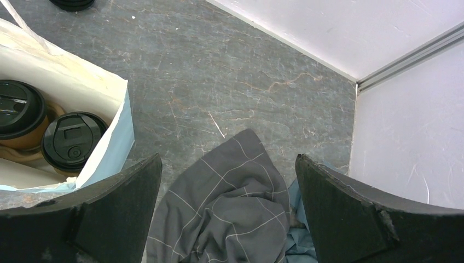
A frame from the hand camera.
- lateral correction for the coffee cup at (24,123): left
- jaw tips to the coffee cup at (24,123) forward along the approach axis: 12 centimeters
